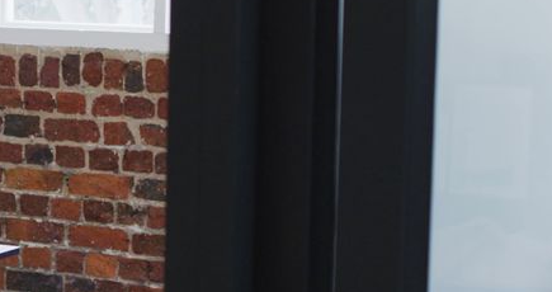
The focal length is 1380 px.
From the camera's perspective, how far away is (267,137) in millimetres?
1191

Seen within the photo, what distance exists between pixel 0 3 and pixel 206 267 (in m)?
3.21

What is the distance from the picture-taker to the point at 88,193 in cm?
415

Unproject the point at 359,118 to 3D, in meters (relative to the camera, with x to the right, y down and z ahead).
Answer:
(0.07, -0.02, 1.10)

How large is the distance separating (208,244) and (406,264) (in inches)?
6.7

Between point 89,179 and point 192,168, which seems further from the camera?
point 89,179

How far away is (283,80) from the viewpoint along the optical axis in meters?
1.18

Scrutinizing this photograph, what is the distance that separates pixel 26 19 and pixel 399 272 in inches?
131

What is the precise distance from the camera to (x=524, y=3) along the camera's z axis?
3.84 ft

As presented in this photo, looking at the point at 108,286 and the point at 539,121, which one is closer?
the point at 539,121

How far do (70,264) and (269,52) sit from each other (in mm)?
3121

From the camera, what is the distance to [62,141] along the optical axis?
416cm

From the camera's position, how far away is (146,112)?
405 cm

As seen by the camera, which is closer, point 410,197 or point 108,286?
point 410,197

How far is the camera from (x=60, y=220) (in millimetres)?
4206

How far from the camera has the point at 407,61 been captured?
1.08 m

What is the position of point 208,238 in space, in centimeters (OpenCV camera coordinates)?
(-6, 8, 116)

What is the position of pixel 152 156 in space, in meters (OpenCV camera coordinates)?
(-0.36, 0.03, 4.05)

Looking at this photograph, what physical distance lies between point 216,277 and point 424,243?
0.18 meters

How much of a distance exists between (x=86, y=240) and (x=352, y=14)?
10.4 feet

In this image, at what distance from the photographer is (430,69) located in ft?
3.63
